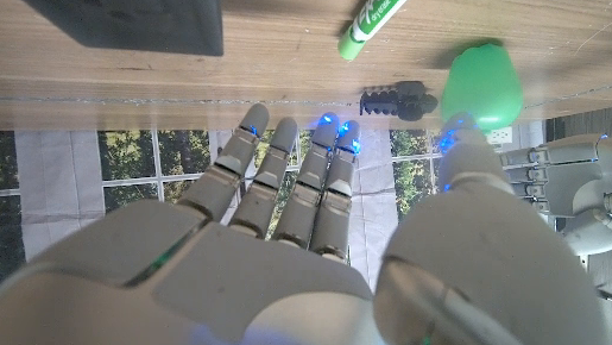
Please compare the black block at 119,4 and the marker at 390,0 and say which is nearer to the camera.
the black block
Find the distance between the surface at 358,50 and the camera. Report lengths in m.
0.202 m
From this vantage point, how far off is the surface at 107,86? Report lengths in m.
0.326 m
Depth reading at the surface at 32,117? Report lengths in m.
0.473 m
